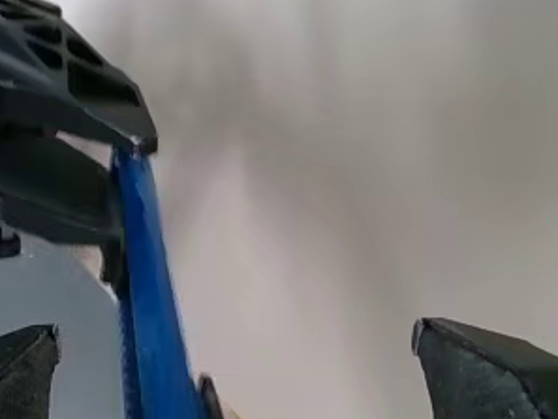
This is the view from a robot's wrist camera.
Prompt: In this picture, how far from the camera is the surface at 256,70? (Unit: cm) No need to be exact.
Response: Approx. 20 cm.

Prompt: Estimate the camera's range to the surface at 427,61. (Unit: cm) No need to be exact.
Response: Approx. 16 cm.

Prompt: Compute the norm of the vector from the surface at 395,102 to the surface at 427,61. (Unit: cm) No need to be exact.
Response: Approx. 1 cm.

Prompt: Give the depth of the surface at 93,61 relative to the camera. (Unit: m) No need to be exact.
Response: Approx. 0.15 m.

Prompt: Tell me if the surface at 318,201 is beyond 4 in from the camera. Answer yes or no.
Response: Yes.

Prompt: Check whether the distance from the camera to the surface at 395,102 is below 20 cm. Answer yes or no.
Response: Yes.

